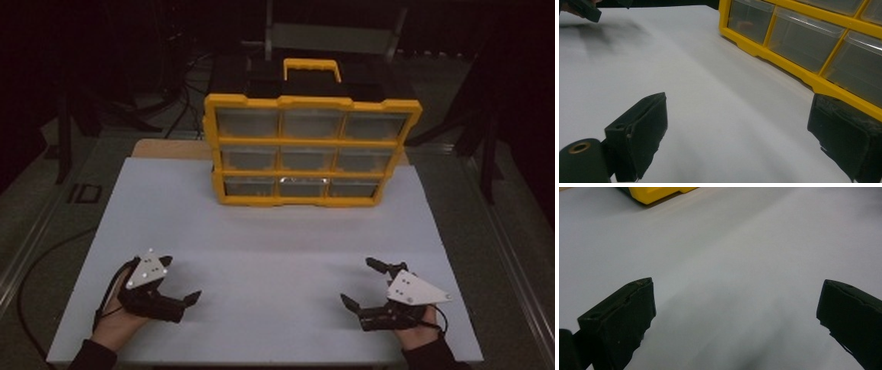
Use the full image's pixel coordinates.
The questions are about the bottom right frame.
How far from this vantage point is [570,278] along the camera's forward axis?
0.168 metres

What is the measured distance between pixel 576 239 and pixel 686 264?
146 mm

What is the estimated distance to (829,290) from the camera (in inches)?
3.20

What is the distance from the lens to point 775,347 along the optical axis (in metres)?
0.134

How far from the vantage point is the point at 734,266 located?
0.601 feet

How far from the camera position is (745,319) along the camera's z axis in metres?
0.148

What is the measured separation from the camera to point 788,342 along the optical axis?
13.7cm

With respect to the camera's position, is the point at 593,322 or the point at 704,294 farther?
the point at 704,294

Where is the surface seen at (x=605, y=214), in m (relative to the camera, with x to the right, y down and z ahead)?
(-0.165, -0.092, 0.236)

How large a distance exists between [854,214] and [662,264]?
0.283 m

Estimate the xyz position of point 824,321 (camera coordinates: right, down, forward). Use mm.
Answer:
(54, 22, 85)

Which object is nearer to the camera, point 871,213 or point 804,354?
point 804,354

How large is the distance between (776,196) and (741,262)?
160mm

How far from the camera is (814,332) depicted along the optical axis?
5.59 inches

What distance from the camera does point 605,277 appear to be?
17.0 cm

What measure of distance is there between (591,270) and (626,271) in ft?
0.123

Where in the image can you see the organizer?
[660, 193]

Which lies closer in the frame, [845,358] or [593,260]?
[845,358]
